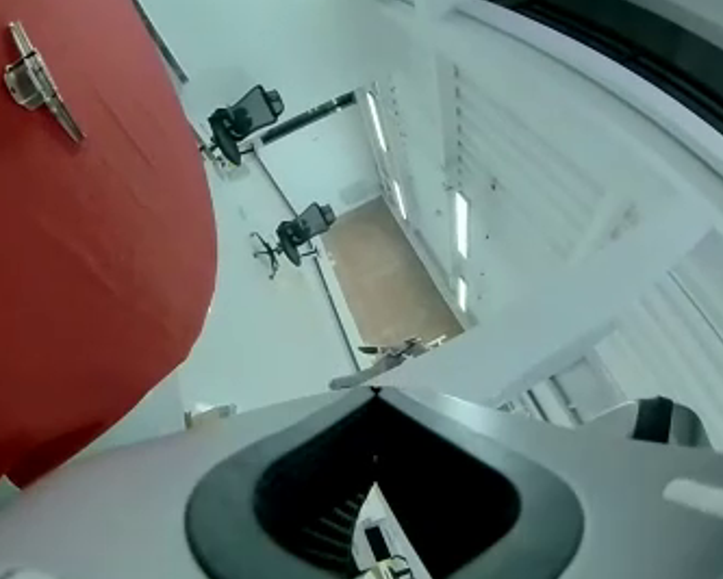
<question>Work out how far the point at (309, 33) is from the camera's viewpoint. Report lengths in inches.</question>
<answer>102.7</answer>
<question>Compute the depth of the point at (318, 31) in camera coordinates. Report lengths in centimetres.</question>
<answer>261.4</answer>
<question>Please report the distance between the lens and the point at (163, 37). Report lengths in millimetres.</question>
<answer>2127</answer>
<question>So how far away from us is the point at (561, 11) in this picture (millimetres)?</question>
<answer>2069</answer>
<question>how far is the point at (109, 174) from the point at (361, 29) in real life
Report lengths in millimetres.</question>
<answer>3490</answer>
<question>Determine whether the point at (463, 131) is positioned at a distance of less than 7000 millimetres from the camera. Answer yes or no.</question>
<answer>Yes</answer>
